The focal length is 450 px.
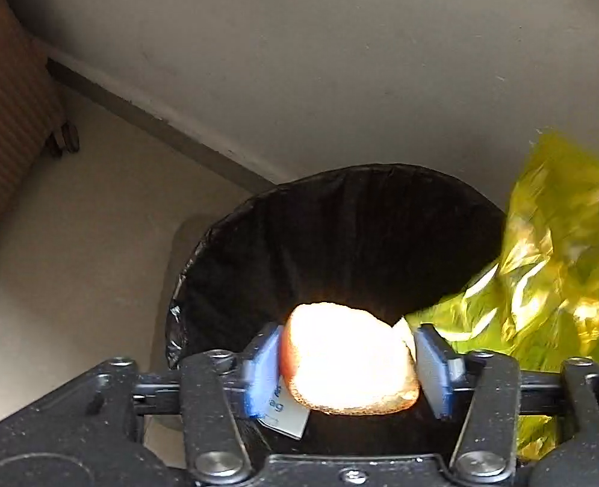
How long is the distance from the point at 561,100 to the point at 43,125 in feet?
2.291

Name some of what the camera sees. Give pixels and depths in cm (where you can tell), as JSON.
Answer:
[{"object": "black-lined trash bin", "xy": [356, 219], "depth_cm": 36.5}, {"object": "wrapper", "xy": [585, 267]}]

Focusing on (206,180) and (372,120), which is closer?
(372,120)

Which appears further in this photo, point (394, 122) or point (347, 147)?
point (347, 147)

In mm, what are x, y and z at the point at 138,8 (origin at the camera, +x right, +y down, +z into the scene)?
(-184, -252, 422)

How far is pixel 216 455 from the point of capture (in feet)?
0.214

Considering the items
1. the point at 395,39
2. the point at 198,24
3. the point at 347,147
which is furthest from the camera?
the point at 347,147

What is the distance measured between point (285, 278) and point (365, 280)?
0.081 m

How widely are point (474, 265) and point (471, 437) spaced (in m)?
0.321

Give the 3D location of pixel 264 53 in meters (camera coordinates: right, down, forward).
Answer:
(-0.036, -0.176, 0.394)

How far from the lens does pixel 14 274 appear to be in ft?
2.138

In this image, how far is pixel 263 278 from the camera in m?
0.379

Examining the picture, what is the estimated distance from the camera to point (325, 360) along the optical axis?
0.418 feet

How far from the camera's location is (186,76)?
51.0 centimetres

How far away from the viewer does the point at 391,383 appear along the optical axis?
0.410ft

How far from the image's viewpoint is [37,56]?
1.730ft

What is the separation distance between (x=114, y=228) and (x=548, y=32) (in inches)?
25.95

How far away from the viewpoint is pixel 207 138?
0.638m
